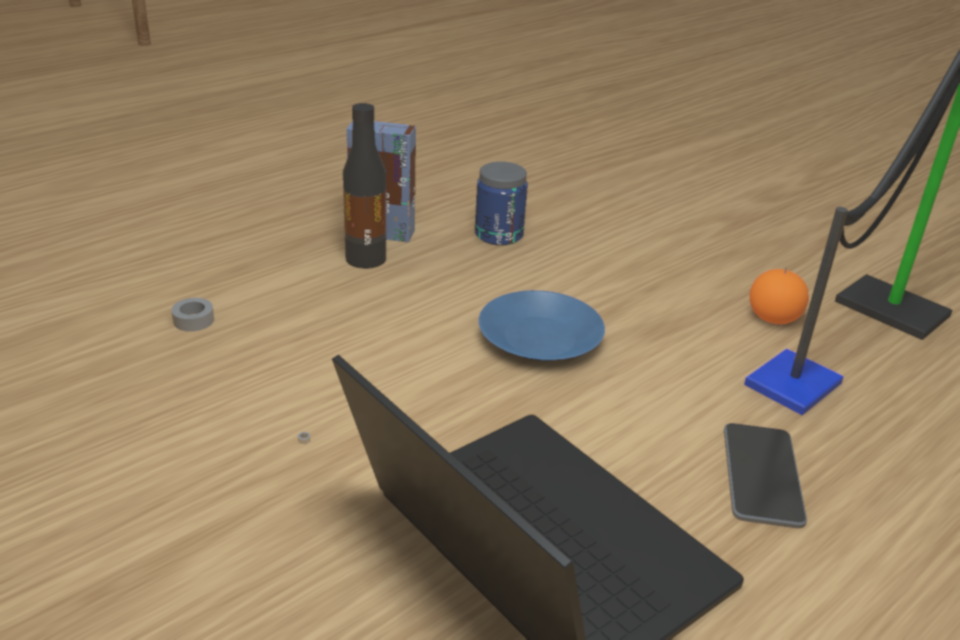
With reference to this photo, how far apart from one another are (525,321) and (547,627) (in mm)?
556

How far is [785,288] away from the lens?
1261mm

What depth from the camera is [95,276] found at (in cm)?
132.4

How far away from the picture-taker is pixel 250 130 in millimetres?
1788

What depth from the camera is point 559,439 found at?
1.06m

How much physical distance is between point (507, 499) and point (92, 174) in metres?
1.01

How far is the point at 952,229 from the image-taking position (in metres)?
1.58

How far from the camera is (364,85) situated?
6.644ft

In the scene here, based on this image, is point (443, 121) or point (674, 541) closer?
point (674, 541)

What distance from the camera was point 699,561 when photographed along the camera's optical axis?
916 millimetres

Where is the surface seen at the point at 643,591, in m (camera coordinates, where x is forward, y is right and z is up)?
(0.880, 0.150, -0.249)

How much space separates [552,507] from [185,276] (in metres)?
0.66

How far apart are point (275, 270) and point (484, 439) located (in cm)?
47.2

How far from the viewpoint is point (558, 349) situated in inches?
48.06

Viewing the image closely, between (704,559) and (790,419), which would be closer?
(704,559)

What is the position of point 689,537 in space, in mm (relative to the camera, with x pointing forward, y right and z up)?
(942, 206, -214)

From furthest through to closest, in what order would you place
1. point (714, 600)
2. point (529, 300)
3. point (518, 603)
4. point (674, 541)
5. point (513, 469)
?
1. point (529, 300)
2. point (513, 469)
3. point (674, 541)
4. point (714, 600)
5. point (518, 603)
